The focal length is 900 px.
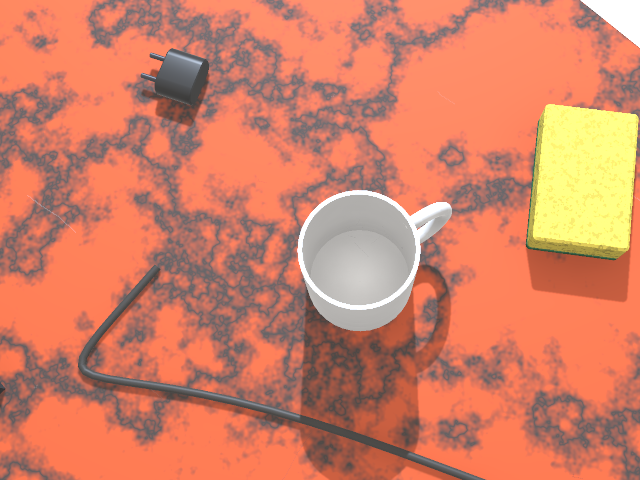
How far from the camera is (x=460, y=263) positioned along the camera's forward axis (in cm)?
70.3

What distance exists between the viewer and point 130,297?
0.703 metres

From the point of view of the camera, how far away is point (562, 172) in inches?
26.84

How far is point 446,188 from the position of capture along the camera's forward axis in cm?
71.8

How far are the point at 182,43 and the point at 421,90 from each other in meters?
0.204

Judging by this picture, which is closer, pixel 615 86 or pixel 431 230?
pixel 431 230

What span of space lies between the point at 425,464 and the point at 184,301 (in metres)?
0.221

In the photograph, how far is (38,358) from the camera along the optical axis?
70.1 cm

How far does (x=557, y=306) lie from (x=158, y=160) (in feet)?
1.104

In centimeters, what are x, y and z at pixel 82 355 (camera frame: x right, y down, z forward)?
(-18.2, 8.9, 69.4)

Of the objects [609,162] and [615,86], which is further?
[615,86]

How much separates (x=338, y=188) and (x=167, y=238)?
142 mm

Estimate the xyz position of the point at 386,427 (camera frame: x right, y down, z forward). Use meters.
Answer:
(0.050, 0.140, 0.676)

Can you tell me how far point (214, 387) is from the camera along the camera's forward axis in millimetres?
689

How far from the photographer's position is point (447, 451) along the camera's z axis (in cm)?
67.0

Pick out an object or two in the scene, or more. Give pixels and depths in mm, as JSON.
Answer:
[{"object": "mug", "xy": [364, 256], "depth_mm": 704}]

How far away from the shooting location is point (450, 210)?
2.102 ft
